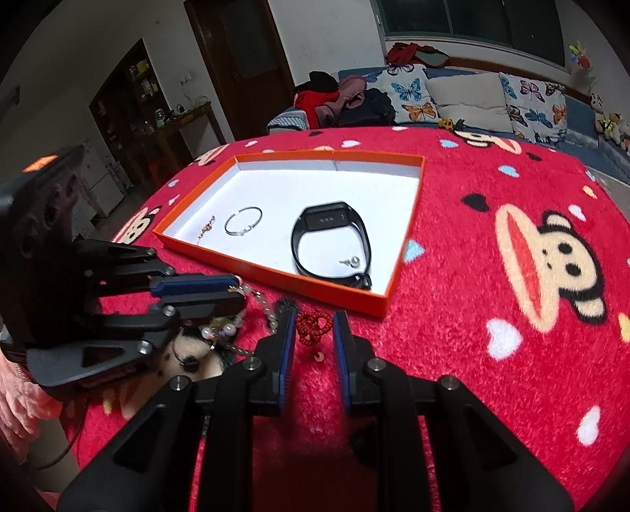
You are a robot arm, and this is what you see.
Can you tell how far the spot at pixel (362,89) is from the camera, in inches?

49.7 inches

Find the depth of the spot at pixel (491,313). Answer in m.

0.138 meters

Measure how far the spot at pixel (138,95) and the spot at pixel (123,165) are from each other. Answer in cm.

159.4 centimeters

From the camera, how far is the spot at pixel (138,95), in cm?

206.0 centimeters

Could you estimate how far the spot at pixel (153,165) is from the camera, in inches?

86.5 inches

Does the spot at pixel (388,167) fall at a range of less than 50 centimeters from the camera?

yes

